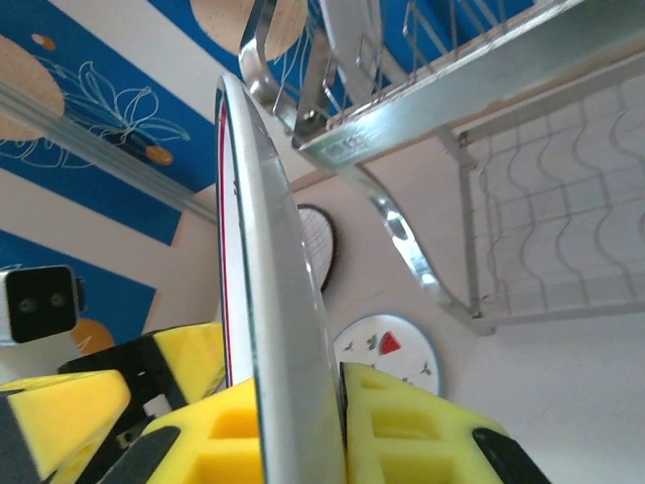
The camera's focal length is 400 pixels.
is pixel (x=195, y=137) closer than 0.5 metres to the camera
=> No.
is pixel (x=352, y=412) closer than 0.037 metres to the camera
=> No.
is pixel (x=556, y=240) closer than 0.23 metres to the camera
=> No.
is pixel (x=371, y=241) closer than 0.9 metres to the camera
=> Yes.
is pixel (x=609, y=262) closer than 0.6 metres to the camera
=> Yes.
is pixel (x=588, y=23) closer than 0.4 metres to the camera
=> Yes.
